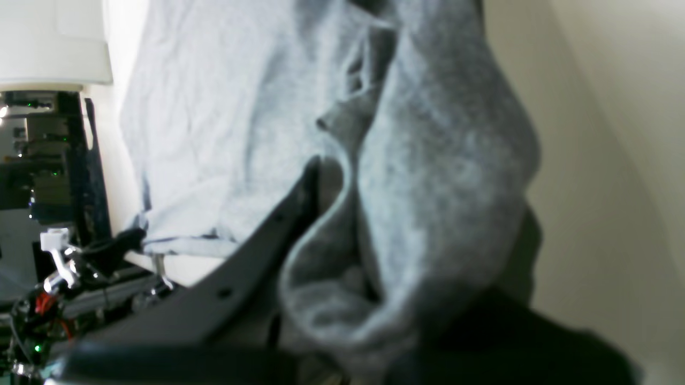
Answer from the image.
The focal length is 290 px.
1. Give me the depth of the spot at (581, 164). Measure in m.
About 0.093 meters.
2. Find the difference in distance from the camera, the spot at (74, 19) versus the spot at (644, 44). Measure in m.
About 0.498 meters.
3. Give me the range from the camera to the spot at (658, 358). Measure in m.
About 0.086 meters.
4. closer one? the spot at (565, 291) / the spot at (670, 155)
The spot at (670, 155).
